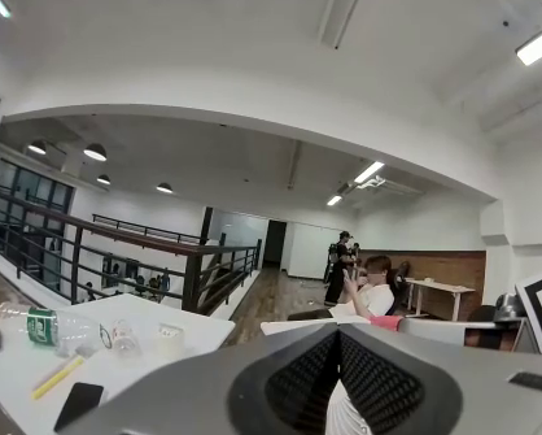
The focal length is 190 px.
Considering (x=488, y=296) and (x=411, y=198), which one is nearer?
(x=488, y=296)

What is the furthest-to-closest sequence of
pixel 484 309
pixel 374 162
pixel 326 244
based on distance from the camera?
1. pixel 326 244
2. pixel 374 162
3. pixel 484 309

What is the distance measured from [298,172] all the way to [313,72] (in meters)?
3.73

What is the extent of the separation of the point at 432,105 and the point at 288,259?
5.07 m

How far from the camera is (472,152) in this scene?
1.52m

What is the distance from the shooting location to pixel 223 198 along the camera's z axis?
560.7cm

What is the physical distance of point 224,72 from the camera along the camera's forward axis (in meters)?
1.68

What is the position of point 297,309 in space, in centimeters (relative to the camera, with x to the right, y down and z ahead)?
(39.7, 159.6, 317.3)

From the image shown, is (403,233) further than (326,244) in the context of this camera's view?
No

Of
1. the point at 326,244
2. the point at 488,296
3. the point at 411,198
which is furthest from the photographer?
the point at 326,244

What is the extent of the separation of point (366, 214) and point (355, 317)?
538.9 centimetres

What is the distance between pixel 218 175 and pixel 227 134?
1.70 metres

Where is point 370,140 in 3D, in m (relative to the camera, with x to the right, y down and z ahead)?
(0.865, -0.721, 1.551)

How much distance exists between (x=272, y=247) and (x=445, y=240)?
4.48m

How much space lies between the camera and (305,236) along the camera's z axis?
564.7 cm

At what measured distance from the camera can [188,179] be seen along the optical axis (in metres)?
5.69

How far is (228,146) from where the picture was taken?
183.84 inches

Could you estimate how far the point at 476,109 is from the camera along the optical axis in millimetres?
1448

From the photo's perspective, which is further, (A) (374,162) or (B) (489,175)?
(A) (374,162)

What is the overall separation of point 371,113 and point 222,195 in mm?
4638

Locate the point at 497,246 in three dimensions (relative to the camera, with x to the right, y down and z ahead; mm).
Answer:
(2948, 381, 1446)

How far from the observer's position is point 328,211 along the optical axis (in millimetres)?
5445

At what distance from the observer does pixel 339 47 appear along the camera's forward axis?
171.1cm
